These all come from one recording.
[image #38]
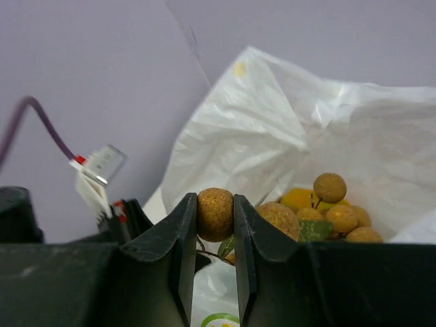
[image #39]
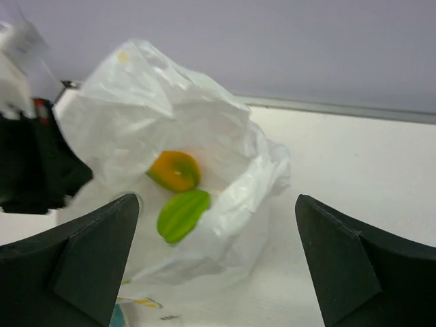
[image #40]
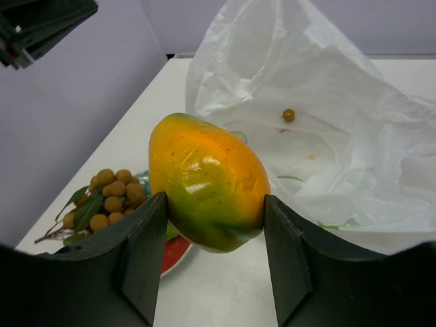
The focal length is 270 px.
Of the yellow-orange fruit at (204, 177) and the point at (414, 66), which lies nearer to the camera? yellow-orange fruit at (204, 177)
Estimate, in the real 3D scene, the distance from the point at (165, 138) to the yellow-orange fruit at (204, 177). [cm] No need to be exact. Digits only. 4
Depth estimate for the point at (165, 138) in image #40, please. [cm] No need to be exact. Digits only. 16
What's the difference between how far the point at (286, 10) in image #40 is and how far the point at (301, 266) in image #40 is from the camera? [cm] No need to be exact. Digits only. 22
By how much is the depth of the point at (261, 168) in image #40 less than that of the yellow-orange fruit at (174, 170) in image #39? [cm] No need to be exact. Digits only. 27
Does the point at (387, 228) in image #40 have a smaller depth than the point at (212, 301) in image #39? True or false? true
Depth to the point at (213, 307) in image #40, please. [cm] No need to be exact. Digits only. 36
